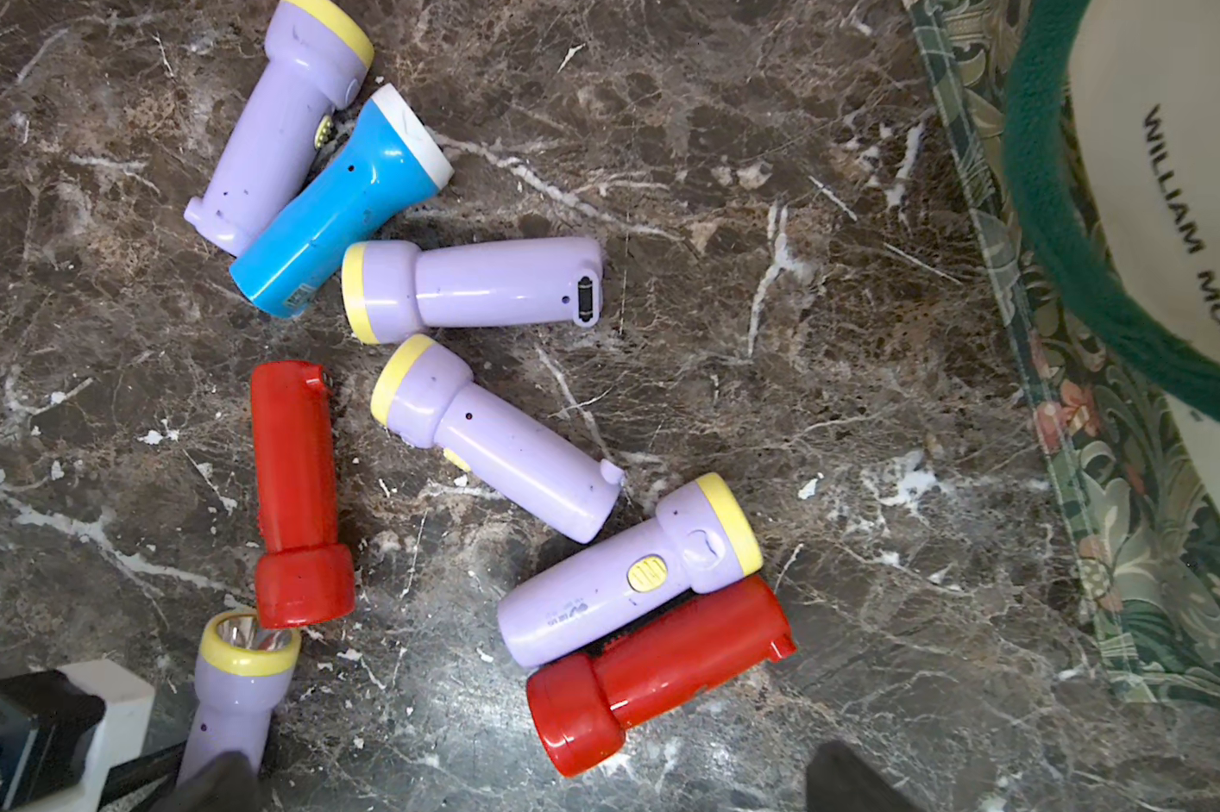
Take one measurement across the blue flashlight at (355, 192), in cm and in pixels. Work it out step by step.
Physical span ≈ 11.3 cm
Opposite edges: (249, 299), (423, 126)
Span in pixels = sqrt((423 - 249)^2 + (299 - 126)^2) = 245 px
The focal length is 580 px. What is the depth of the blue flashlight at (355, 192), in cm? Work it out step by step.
Depth = focal length * physical span / span in pixels = 580 * 11.3 / 245 = 26.8 cm
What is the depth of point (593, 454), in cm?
29.6
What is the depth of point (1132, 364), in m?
0.17
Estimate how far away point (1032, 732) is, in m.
0.27
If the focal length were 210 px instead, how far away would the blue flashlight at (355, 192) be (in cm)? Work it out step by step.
Depth = focal length * physical span / span in pixels = 210 * 11.3 / 245 = 9.7 cm
